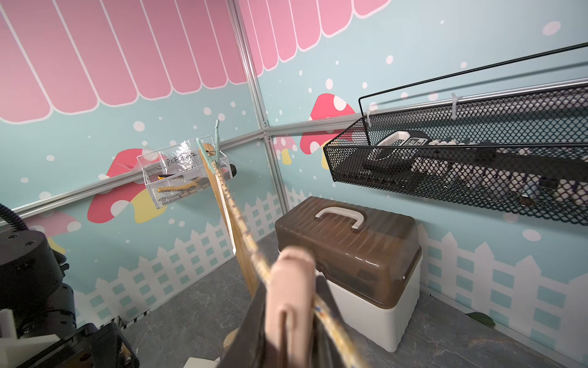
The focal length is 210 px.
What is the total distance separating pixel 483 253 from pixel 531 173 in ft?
0.898

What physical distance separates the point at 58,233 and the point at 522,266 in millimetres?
1132

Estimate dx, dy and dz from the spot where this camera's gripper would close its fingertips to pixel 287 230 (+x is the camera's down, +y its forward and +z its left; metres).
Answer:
(0.075, 0.442, 0.006)

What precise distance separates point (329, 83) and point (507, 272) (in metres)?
0.566

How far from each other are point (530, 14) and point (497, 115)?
12.7 cm

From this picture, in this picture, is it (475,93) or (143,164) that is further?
(143,164)

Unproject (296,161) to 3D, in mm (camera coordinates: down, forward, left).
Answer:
(-67, 855, -32)

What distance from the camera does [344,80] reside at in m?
0.556

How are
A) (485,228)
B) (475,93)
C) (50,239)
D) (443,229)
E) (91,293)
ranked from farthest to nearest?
(91,293), (50,239), (443,229), (485,228), (475,93)

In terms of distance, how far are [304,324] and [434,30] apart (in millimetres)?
497

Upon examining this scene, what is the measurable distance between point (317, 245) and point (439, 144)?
0.292 metres

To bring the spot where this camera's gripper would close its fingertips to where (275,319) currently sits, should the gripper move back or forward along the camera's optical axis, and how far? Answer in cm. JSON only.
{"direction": "back", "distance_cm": 2.6}

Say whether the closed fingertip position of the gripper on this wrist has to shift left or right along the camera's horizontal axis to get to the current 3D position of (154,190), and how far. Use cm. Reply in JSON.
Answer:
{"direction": "left", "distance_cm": 39.4}

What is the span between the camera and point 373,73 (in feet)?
1.602

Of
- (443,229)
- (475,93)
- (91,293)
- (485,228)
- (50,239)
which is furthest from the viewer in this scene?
(91,293)

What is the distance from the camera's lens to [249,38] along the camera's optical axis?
81.7cm

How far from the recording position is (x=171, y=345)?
0.560 metres

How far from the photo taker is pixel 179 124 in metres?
0.744

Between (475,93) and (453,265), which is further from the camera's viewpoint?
(453,265)

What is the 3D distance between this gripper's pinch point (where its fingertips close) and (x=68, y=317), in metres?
0.312

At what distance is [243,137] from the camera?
2.862ft

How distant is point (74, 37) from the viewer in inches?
22.50

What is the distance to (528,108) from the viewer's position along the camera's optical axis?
290 mm

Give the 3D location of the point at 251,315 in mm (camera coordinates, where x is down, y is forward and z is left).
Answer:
(46, 74, 14)

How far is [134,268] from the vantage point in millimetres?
715

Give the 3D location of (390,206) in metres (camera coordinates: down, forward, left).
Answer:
(0.072, 0.570, -0.280)

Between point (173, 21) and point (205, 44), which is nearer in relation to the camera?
point (173, 21)
